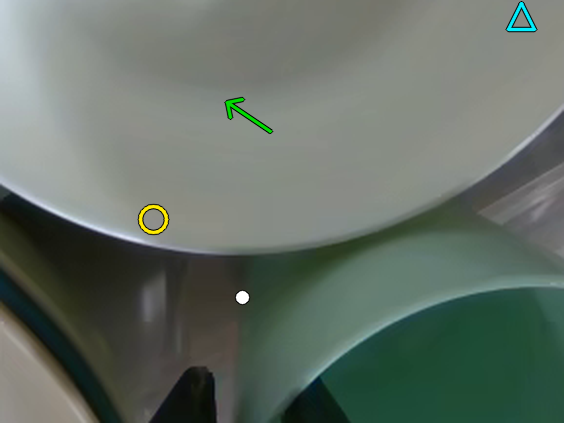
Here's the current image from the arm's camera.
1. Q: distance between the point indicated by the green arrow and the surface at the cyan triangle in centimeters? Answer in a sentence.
I get 6 cm.
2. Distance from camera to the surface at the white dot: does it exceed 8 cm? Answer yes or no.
Yes.
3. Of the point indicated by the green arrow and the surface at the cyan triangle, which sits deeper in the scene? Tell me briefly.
The point indicated by the green arrow, by depth.
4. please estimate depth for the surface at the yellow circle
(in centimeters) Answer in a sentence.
I'd say 10 cm.
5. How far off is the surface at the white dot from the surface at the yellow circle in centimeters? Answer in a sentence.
That's roughly 8 cm.
